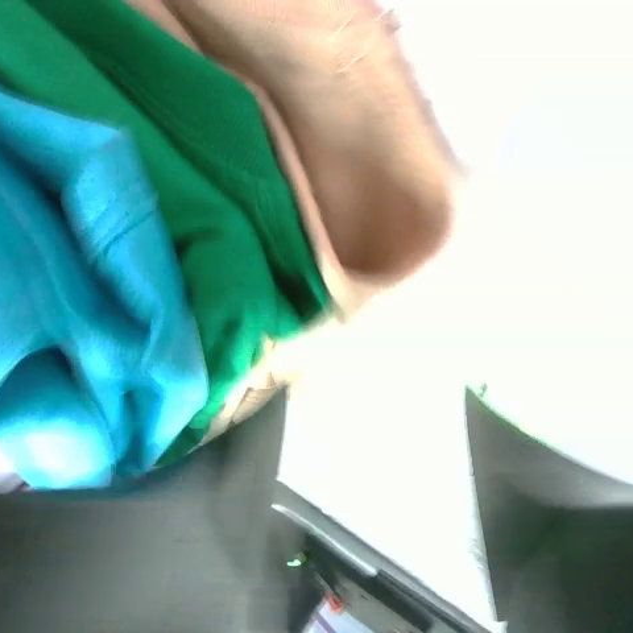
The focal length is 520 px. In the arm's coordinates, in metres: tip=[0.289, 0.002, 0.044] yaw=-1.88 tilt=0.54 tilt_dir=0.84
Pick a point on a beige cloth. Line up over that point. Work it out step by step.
Beige cloth: at (364, 157)
Where the gripper would land: (421, 322)
Error right in the image ≈ -0.015 m
Error up in the image ≈ 0.057 m
Image right, in the arm's axes = (cos(yaw), sin(yaw)) = (cos(-1.88), sin(-1.88)) = (-0.304, -0.953)
Image up, in the arm's axes = (-sin(yaw), cos(yaw)) = (0.953, -0.304)
Move = error right · image right + error up · image up = -0.015 · (-0.304, -0.953) + 0.057 · (0.953, -0.304) = (0.059, -0.003) m
Goal = tip + move = (0.289, 0.002) + (0.059, -0.003) = (0.348, -0.001) m
Length of the move = √(0.059² + (-0.003)²) = 0.059 m
Lined up to begin with (within 0.02 m)? 0.059 ≥ 0.02, so no
